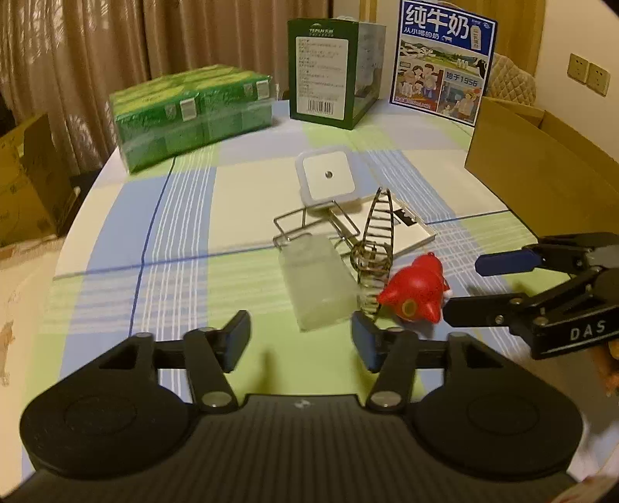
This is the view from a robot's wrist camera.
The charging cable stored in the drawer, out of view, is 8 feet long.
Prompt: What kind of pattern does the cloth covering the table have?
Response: The cloth has a pattern of stripes and checks.

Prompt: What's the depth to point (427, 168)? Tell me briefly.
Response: The range from the camera to point (427, 168) is 0.399 meters.

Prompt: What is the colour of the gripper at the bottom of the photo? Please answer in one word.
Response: Black

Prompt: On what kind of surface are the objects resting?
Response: The objects are resting on a table covered with a cloth.

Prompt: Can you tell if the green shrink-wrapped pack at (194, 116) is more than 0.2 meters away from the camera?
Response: Yes.

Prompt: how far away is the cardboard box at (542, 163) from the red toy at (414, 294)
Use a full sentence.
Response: The red toy at (414, 294) and the cardboard box at (542, 163) are 0.266 meters apart.

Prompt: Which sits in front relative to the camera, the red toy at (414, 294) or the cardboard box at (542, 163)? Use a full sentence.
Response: Looking at the red toy at (414, 294) and the cardboard box at (542, 163), what sits nearer the lens is the red toy.

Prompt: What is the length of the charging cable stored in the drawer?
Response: The charging cable is 8 feet long.

